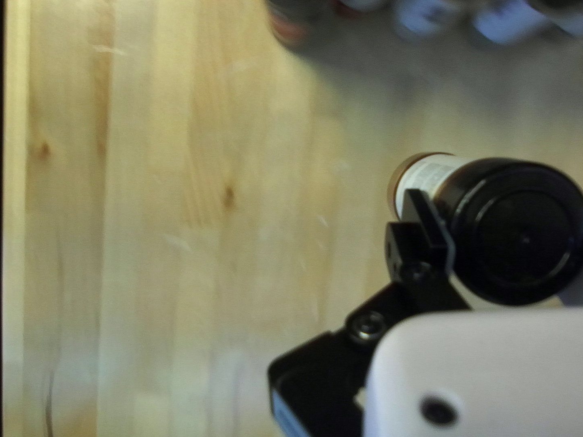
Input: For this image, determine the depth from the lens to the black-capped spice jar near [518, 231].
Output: 4.8 in.
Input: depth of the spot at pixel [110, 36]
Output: 11.8 in.
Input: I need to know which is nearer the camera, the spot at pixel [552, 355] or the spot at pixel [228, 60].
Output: The spot at pixel [552, 355].
